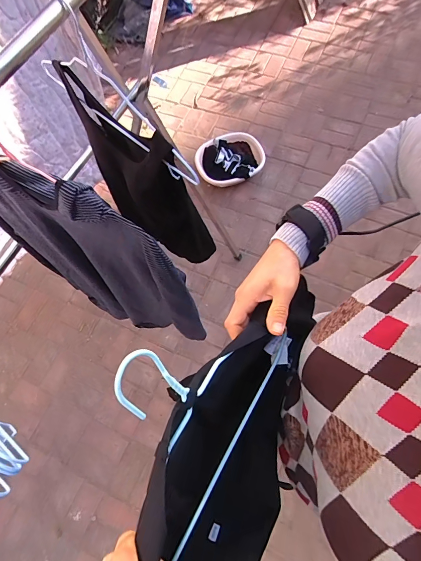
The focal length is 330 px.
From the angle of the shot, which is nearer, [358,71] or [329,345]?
[329,345]

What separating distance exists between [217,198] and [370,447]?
1.515m

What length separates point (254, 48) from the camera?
1890 millimetres

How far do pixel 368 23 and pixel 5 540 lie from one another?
2879 mm

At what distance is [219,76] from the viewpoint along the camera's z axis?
1890mm

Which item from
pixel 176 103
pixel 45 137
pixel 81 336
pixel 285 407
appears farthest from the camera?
pixel 176 103

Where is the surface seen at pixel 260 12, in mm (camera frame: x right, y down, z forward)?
(291, -1545, 1900)

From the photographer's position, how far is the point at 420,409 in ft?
0.724

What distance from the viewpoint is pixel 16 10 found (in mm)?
771

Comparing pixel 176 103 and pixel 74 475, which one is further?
pixel 176 103

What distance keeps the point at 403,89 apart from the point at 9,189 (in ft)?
6.565

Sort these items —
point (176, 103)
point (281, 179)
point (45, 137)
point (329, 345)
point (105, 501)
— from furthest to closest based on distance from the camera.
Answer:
point (176, 103), point (281, 179), point (105, 501), point (45, 137), point (329, 345)

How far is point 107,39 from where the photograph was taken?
1.977 meters

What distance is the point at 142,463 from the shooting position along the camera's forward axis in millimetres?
1307

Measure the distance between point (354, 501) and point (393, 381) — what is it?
0.103 metres

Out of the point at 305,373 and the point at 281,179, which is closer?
the point at 305,373

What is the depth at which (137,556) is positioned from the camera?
26.3 centimetres

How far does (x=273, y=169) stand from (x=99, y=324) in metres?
1.137

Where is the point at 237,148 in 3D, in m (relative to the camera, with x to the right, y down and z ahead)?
(0.138, -0.664, 1.660)

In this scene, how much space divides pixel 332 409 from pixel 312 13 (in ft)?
7.354

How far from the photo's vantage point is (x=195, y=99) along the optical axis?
1.870 meters

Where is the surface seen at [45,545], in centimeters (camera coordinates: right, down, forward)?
(-60.9, 97.9, 121.6)

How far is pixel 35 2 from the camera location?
789 mm
